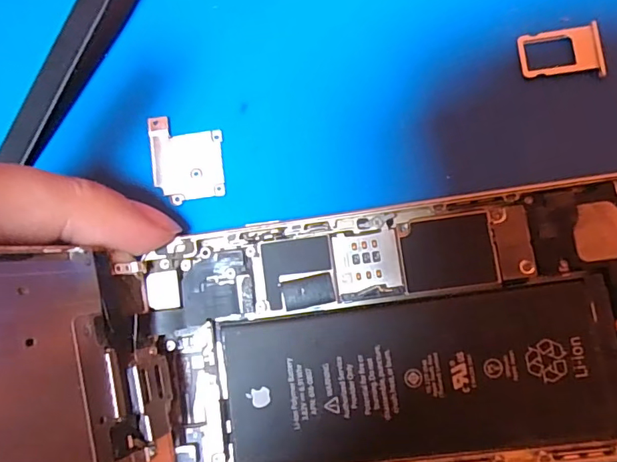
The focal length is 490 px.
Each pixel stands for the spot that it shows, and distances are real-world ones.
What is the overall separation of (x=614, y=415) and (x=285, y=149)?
0.104 meters

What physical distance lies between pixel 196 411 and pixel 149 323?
0.026m

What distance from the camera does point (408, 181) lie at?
0.130 m

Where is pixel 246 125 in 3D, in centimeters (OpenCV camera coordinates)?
(-1.7, -2.9, 13.7)

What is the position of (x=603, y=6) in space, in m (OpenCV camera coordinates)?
(0.078, -0.059, 0.130)

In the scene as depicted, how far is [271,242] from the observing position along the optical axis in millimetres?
128

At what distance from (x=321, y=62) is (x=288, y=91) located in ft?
0.040

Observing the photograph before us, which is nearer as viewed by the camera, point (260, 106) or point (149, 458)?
point (149, 458)

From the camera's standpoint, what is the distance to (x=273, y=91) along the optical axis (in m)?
0.139

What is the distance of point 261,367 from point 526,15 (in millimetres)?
116

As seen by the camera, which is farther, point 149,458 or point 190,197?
point 190,197

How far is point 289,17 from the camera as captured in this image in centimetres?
13.9

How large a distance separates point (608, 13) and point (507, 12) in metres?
0.026

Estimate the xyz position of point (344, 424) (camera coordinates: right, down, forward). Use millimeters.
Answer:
(9, 47, 121)

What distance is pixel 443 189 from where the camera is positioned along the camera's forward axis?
0.128m

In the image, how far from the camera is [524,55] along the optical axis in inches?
5.17

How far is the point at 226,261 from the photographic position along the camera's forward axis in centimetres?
12.7

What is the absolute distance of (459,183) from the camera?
0.422 feet

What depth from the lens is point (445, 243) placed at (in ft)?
0.403
